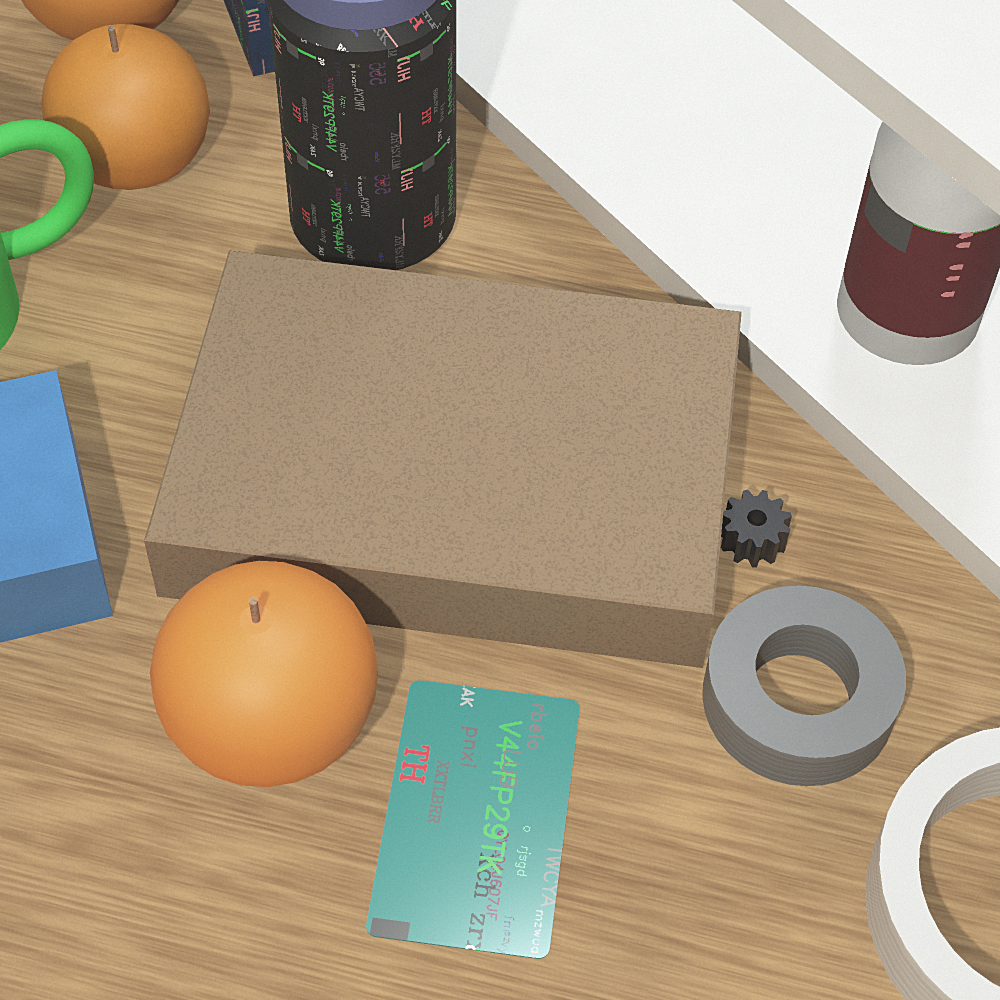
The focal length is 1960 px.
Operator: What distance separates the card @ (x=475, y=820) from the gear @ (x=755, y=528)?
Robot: Best guess: 135 millimetres.
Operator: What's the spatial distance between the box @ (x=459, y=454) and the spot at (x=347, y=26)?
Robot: About 139 millimetres apart.
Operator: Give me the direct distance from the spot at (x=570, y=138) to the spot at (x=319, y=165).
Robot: It's about 114 millimetres.
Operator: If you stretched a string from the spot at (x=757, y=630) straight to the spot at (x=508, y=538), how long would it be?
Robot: About 83 millimetres, straight-line.
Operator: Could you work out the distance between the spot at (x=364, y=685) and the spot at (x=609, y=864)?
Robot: They're about 92 millimetres apart.
